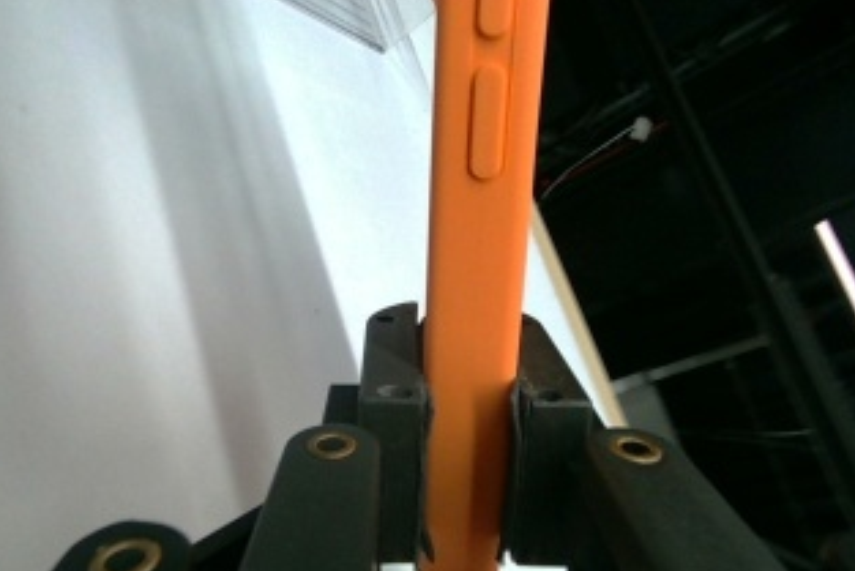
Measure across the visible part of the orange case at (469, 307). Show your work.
Real size ≈ 1.2 cm
Edge pixels: (428, 307), (520, 309)
Size in the image = sqrt((520 - 428)^2 + (309 - 307)^2) = 92 px
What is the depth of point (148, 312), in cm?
16.3
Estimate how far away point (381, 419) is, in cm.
7.5
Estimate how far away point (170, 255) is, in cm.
17.6
